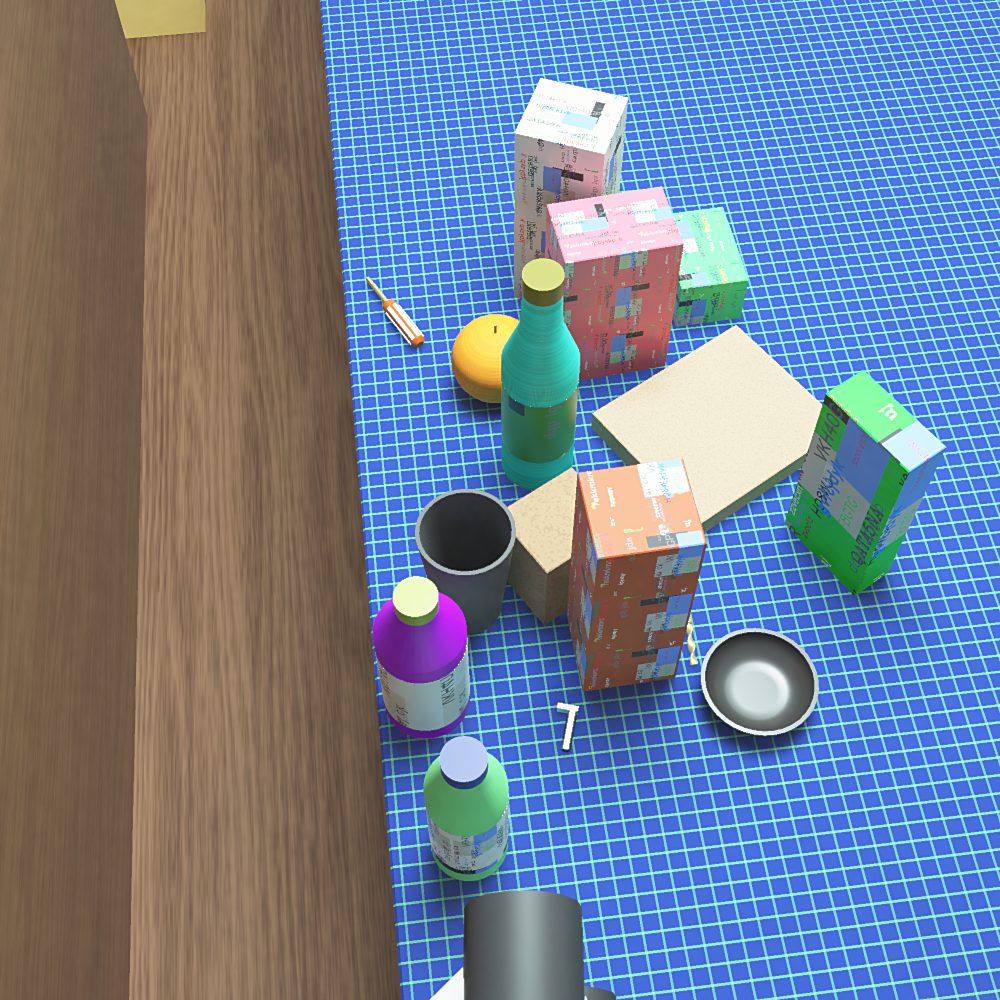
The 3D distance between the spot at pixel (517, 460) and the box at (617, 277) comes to 16.6 centimeters.
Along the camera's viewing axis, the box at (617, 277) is 110.4 centimeters out.
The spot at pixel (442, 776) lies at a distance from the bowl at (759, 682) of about 30.0 centimeters.
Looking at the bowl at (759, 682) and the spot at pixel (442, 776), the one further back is the bowl at (759, 682).
